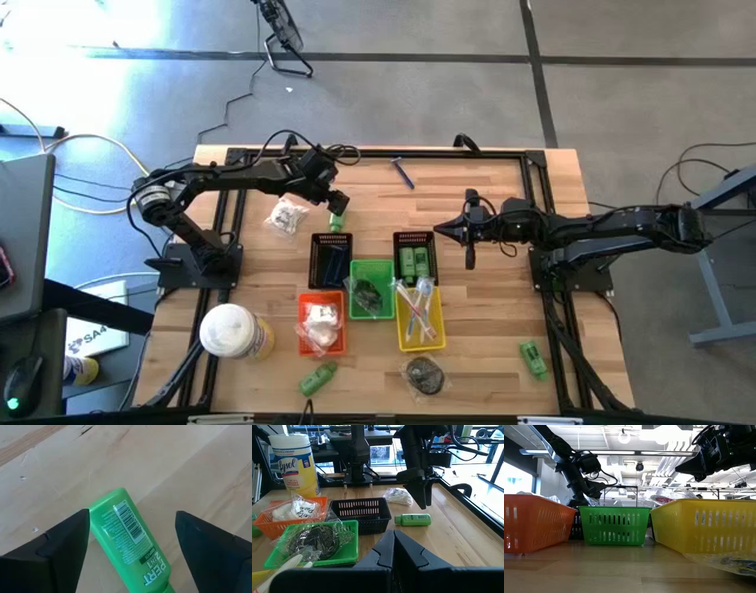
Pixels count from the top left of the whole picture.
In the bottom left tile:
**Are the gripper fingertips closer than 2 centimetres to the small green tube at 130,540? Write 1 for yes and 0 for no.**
0

